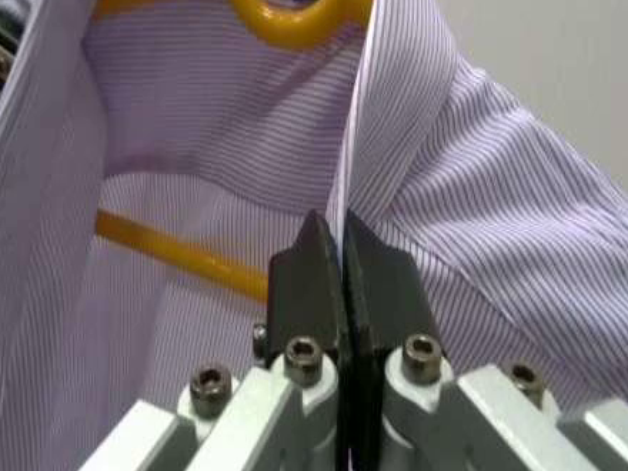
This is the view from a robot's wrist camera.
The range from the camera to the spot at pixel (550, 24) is 54 centimetres.
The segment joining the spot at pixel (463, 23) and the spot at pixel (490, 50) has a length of 4 centimetres.
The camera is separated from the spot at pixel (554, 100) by 54 centimetres.
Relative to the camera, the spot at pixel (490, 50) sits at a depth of 56 centimetres.
